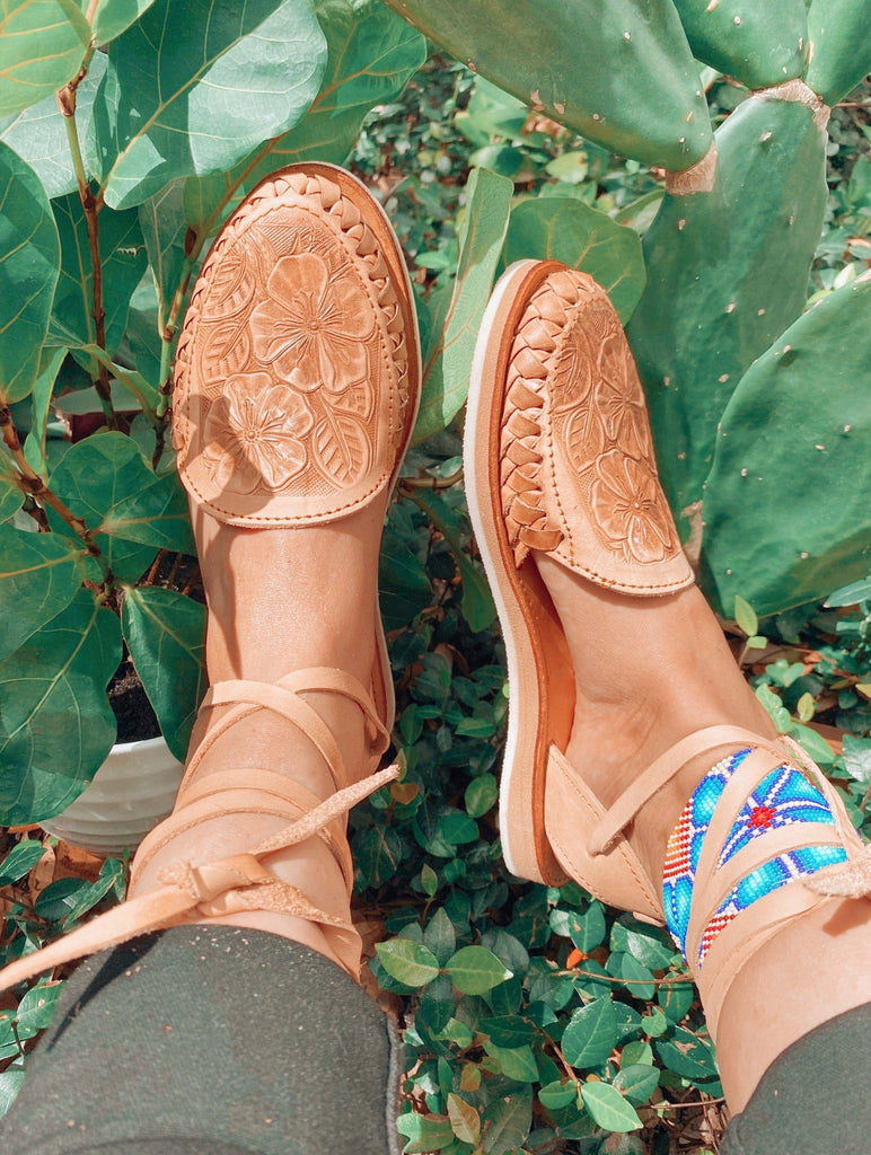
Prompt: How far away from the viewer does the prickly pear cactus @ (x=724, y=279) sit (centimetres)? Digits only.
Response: 59.3

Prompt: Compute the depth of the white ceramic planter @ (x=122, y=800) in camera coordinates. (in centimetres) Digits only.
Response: 59.9

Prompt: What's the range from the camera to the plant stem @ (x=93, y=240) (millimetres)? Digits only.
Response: 526

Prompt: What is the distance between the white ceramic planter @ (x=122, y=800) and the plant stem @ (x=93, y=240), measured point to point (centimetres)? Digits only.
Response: 25.5

